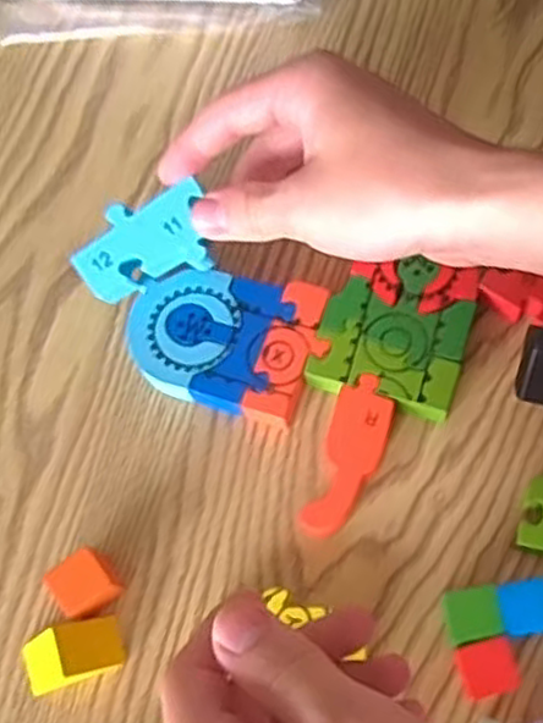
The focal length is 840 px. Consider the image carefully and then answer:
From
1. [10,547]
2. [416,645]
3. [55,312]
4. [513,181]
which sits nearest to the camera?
[513,181]

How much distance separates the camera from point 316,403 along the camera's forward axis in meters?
0.373

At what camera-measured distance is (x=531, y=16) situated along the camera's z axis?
43.8 cm

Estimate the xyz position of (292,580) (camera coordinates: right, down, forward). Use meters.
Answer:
(0.009, 0.091, 0.342)

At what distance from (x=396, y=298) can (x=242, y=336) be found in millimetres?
69

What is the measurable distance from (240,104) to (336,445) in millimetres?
138

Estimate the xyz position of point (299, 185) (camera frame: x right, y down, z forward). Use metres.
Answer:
(0.011, -0.063, 0.315)

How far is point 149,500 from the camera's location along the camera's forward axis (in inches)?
14.40

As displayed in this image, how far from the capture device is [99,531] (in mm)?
364

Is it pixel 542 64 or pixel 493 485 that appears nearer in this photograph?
pixel 493 485

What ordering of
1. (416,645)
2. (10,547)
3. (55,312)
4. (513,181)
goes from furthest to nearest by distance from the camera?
(55,312)
(10,547)
(416,645)
(513,181)

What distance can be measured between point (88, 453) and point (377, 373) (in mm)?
130

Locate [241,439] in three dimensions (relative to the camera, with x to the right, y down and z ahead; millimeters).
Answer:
(-12, 35, 371)

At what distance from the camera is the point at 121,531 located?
0.362 m

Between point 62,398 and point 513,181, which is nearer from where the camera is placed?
point 513,181

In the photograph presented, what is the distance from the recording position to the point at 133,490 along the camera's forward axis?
1.208ft

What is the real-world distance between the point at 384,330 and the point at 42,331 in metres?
0.156

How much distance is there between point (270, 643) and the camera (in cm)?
22.4

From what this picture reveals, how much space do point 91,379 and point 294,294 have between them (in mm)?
99

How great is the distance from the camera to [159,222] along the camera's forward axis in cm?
36.9

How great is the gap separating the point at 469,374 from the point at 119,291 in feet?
0.509

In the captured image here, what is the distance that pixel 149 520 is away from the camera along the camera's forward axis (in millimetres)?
362

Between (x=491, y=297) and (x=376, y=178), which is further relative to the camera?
(x=491, y=297)
